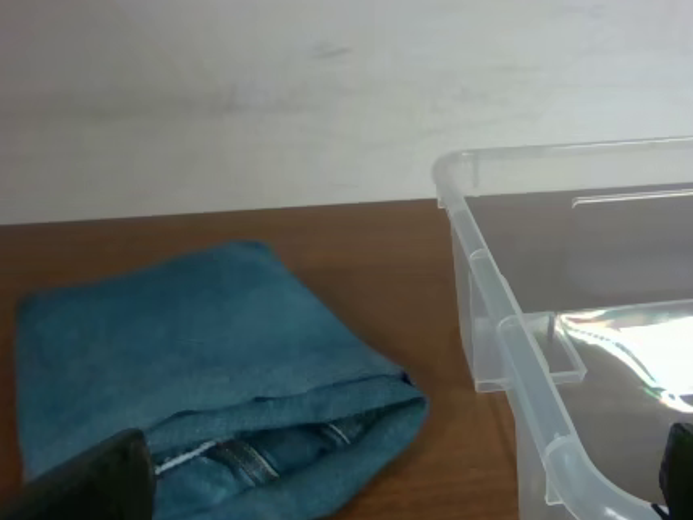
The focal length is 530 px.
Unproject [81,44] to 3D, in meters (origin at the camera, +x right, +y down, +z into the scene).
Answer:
(-0.267, -0.220, 0.573)

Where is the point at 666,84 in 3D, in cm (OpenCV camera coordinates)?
(36.0, -19.9, 55.2)

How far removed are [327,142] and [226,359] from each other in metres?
0.359

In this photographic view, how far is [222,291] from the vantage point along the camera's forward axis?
0.374 meters

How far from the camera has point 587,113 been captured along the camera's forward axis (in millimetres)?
572

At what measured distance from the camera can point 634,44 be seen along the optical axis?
53.6cm

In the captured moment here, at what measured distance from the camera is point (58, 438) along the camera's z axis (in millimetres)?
262

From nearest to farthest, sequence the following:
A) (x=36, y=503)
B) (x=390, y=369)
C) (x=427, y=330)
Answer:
(x=36, y=503)
(x=390, y=369)
(x=427, y=330)

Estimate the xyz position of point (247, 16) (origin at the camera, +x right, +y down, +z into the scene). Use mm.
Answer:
(-98, -247, 552)

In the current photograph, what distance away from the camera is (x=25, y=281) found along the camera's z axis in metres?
0.538

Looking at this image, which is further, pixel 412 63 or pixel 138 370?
pixel 412 63

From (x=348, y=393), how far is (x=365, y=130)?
0.380 m

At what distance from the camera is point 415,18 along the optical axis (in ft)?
1.778

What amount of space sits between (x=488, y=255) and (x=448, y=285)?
0.235 metres

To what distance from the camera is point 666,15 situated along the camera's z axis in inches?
20.51

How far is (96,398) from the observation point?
286mm

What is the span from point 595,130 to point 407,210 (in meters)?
0.238

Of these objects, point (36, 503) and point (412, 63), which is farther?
point (412, 63)

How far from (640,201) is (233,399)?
0.297 metres

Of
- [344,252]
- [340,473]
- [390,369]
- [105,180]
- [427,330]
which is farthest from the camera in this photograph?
[105,180]

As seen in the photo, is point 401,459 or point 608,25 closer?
point 401,459

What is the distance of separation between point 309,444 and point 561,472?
6.75 inches

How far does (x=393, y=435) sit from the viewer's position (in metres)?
0.288
